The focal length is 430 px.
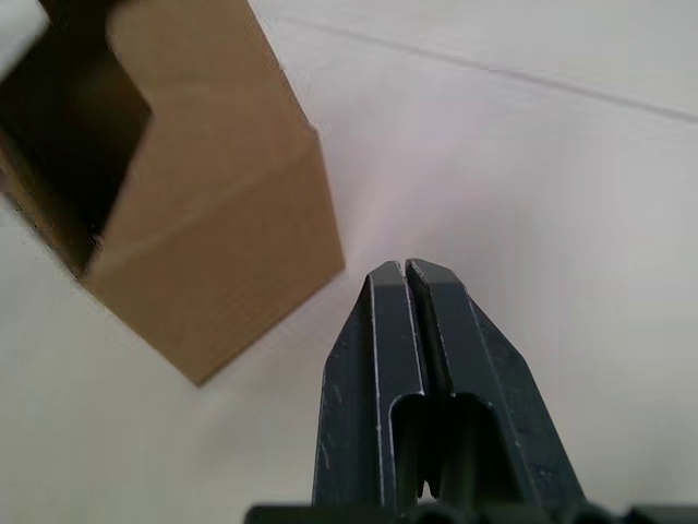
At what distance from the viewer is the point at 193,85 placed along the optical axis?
0.097 metres

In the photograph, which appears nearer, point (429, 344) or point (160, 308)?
point (429, 344)

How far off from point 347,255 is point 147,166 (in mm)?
90

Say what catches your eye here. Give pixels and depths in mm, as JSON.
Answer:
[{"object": "box", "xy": [208, 219], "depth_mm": 114}]

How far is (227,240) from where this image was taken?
0.402 feet

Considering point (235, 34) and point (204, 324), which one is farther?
point (204, 324)

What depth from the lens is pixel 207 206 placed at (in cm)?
11.1

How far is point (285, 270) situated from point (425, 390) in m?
0.095

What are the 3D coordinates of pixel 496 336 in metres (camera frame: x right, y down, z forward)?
(0.024, 0.013, 0.068)

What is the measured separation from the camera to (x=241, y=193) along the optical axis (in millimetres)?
116

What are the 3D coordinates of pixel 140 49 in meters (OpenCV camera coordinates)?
(-0.043, -0.043, 0.088)

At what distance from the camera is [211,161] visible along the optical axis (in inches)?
4.18

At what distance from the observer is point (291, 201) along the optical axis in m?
0.131

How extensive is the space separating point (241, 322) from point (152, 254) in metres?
0.050

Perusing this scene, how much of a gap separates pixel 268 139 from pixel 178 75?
2.7 cm

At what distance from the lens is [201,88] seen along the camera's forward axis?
3.87 inches

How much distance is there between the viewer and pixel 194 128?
0.101m

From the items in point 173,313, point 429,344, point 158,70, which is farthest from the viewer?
point 173,313
